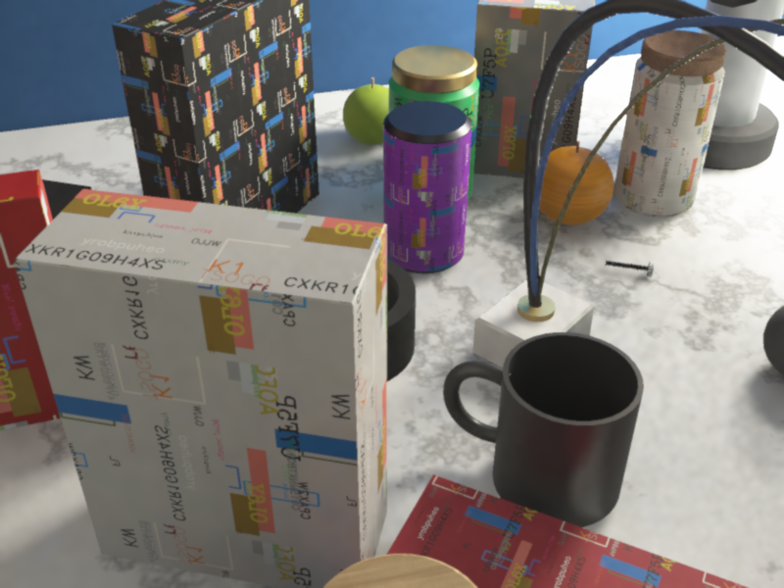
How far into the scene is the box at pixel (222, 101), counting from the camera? 65.6 centimeters.
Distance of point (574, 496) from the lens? 50.4 centimeters.
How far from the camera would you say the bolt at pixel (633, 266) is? 72.1 centimeters.
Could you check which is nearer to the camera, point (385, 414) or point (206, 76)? Point (385, 414).
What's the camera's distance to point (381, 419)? 46.8 centimeters.
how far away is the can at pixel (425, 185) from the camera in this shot 67.1 centimeters.
